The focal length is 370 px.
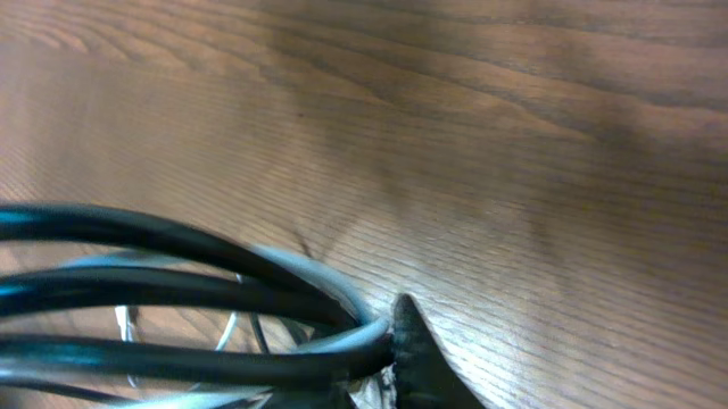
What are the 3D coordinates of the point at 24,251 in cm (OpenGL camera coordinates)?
(-34.2, -5.0, -37.2)

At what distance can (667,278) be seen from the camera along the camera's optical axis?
144mm

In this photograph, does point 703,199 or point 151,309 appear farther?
point 151,309

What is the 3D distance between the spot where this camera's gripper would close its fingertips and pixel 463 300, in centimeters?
9.7

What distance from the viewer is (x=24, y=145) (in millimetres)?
402

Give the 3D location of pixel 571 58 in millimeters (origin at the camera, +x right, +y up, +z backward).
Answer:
(97, 67, -169)

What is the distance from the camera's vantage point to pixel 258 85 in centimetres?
25.5

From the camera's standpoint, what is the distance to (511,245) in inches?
6.71

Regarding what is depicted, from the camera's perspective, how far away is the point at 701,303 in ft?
0.454

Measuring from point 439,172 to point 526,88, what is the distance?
0.187 feet

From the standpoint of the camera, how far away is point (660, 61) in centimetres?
15.3

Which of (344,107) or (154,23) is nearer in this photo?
(344,107)

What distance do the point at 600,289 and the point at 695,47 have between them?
10.6 cm

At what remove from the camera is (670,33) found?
0.153m

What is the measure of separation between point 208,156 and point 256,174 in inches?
1.97

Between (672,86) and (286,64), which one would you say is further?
(286,64)

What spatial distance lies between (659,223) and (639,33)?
82 millimetres

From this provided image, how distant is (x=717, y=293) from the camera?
13.7 centimetres

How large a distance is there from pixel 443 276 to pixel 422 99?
94 mm

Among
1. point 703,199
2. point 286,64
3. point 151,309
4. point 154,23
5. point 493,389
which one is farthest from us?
point 154,23

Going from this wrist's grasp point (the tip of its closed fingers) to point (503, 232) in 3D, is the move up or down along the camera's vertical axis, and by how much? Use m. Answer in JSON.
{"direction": "up", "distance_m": 0.021}

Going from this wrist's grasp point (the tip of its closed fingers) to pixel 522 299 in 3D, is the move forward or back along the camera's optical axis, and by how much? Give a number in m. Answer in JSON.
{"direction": "forward", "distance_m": 0.071}

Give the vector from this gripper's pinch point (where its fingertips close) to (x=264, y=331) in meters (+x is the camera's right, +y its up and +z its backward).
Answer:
(-0.059, -0.044, -0.131)

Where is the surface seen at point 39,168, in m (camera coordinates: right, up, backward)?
(-0.334, 0.036, -0.380)

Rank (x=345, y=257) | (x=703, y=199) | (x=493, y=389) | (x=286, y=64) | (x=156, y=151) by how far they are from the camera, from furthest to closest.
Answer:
1. (x=156, y=151)
2. (x=286, y=64)
3. (x=345, y=257)
4. (x=493, y=389)
5. (x=703, y=199)

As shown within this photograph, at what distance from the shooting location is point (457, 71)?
19.3cm

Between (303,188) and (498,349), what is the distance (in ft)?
0.452
